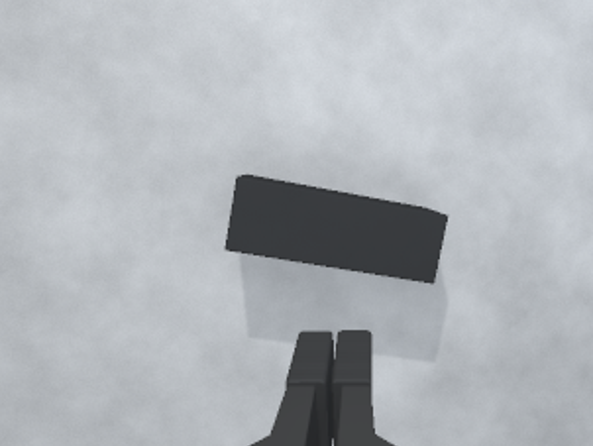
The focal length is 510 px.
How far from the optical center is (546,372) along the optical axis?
0.30 metres

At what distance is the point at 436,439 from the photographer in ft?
1.02

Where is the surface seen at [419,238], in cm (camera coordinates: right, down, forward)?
(6.2, 0.8, 24.7)

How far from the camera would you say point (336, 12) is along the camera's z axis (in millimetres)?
282

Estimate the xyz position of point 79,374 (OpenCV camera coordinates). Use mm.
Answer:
(-121, 86, 308)

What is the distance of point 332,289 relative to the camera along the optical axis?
30.1cm

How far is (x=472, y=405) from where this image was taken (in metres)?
0.31

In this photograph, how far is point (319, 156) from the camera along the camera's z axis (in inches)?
11.48

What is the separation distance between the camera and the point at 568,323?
301mm

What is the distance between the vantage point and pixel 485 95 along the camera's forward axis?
28.6cm

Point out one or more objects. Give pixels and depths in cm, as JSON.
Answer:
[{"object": "block", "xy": [334, 228], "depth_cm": 24.7}]
